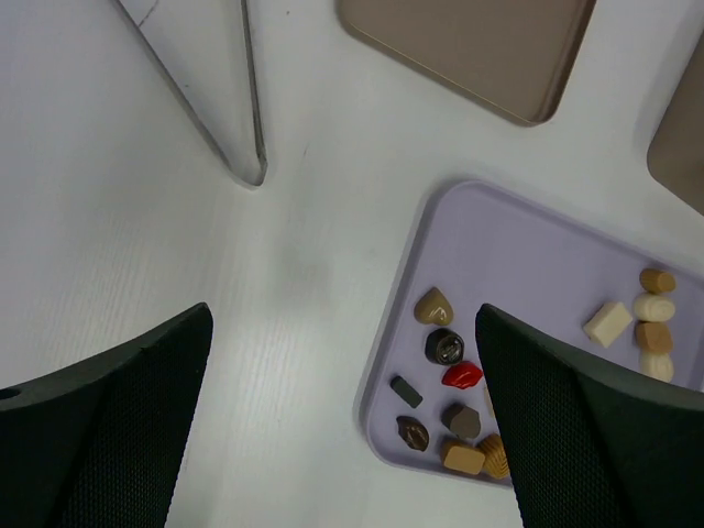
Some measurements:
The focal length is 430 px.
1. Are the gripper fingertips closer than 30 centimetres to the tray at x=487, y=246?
Yep.
